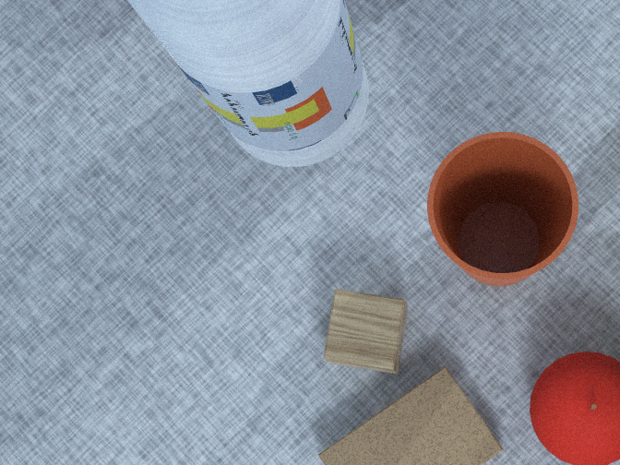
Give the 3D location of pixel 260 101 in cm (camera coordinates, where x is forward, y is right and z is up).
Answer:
(60.3, -2.3, 6.2)

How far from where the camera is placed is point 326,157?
73.3cm

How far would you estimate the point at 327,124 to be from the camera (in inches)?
26.65

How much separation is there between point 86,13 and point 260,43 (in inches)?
10.86

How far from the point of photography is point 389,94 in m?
0.739

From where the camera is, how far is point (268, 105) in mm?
610

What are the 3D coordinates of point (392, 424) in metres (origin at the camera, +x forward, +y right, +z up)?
(0.683, 0.045, -0.104)

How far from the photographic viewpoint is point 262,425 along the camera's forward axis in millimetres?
715

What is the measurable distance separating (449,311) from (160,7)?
0.282 m

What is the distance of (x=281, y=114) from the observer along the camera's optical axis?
629 mm

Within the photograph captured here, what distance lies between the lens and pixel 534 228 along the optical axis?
710 mm

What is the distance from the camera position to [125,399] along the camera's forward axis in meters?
0.728
